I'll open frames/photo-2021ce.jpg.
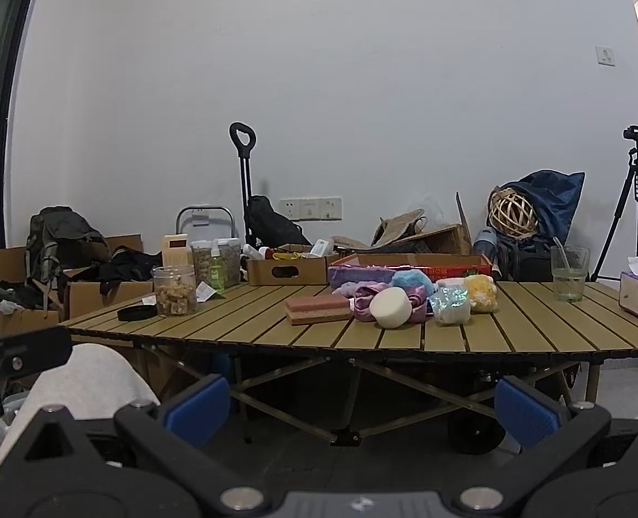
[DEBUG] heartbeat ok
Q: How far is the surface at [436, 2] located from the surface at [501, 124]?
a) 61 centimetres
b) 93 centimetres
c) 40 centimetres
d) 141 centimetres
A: a
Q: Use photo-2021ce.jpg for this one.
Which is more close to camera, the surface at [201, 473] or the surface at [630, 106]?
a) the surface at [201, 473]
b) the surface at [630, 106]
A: a
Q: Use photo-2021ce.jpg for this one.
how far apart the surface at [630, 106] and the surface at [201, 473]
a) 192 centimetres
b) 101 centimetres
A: a
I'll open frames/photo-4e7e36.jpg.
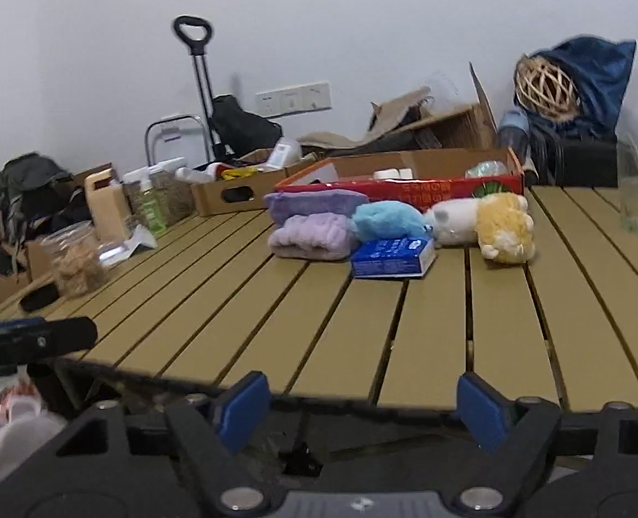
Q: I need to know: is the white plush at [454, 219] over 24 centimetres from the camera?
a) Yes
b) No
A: a
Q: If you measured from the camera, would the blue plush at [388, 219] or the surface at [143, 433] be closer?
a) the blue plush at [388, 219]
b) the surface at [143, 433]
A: b
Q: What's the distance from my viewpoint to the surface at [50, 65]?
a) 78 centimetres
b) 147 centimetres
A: b
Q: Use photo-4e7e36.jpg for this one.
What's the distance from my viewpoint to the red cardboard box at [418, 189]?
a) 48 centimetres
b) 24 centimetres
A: a
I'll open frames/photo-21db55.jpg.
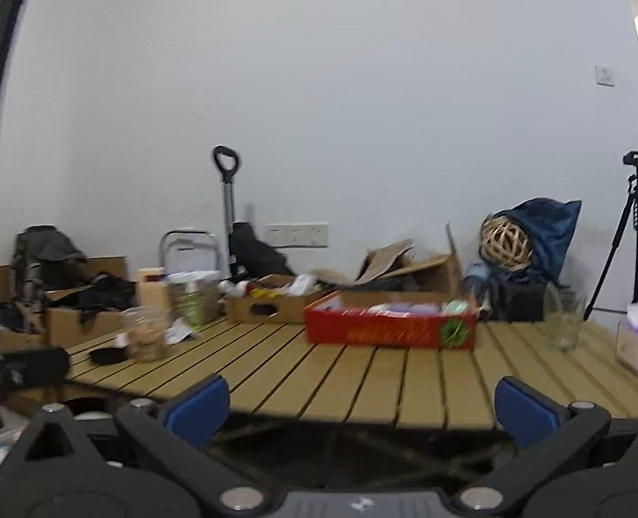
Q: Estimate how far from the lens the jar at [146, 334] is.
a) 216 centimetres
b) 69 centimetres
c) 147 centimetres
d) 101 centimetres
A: b
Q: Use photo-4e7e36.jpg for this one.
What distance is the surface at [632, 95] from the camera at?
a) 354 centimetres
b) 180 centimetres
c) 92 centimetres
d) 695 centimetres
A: c
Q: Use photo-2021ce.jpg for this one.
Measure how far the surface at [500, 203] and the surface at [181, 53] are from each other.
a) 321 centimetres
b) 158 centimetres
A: b
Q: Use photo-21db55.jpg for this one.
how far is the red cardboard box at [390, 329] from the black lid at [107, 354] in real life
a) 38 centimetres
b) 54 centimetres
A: b
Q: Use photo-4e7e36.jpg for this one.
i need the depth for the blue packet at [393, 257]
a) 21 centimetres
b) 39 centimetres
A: b
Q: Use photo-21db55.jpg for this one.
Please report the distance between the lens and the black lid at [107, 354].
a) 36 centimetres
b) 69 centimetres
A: b
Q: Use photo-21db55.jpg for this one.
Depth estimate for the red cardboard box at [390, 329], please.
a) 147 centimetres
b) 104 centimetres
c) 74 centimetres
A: c
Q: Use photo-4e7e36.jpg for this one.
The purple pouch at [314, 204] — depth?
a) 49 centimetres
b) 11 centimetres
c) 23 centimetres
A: a
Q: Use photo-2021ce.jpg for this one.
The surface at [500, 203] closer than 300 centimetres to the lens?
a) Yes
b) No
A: a
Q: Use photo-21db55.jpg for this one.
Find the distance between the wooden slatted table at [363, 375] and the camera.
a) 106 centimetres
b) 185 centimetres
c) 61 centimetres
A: c
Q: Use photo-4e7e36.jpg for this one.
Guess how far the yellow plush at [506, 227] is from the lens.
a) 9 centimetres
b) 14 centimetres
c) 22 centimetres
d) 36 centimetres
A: d
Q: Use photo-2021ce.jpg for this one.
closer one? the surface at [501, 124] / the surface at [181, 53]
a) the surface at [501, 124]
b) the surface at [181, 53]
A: a
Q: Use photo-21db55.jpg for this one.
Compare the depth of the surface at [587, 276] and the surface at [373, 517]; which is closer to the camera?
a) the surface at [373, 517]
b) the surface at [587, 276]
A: a
